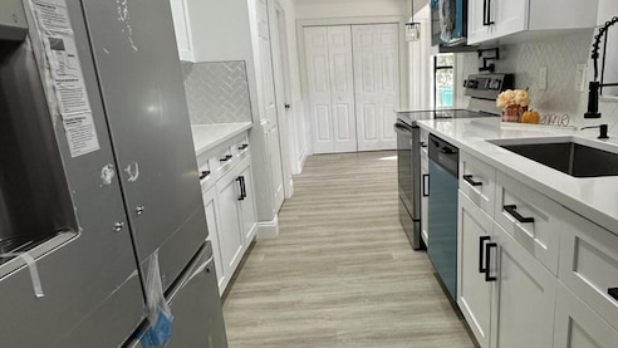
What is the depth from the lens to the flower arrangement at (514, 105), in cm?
250.8
